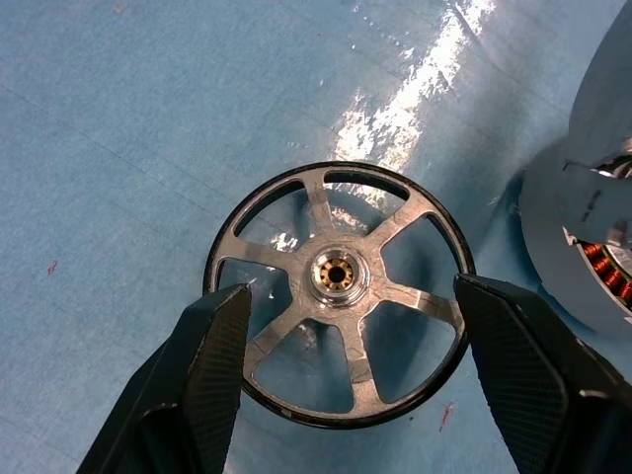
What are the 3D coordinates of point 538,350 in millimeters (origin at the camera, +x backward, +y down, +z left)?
(-67, 19, -39)

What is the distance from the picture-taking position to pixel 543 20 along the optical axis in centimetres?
18.9

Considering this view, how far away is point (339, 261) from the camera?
12.0cm

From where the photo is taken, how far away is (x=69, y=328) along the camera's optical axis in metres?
0.140

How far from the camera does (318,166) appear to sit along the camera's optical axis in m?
0.136

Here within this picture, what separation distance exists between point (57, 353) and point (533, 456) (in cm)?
15.0

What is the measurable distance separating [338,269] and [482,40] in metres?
0.140

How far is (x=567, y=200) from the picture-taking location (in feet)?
0.324

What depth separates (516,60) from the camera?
18.3 centimetres

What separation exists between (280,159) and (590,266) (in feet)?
0.393

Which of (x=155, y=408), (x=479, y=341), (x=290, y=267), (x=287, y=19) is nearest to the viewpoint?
(x=155, y=408)

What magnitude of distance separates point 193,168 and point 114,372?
82 millimetres

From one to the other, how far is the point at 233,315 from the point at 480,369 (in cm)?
6.1

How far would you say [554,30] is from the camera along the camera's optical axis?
0.189 metres

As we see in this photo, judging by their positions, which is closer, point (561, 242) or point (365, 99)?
point (561, 242)

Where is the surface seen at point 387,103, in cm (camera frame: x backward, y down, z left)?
(-17.0, -6.0, -3.1)

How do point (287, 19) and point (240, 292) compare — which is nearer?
point (240, 292)

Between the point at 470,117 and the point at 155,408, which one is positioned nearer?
the point at 155,408

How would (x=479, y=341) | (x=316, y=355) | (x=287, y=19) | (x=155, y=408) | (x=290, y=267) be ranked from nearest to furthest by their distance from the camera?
1. (x=155, y=408)
2. (x=479, y=341)
3. (x=290, y=267)
4. (x=316, y=355)
5. (x=287, y=19)

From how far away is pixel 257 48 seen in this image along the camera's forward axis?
0.539 ft

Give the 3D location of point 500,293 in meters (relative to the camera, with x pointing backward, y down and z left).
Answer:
(-0.083, 0.012, -0.039)

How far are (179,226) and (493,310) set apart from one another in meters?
0.115

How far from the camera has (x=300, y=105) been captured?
16.4 cm
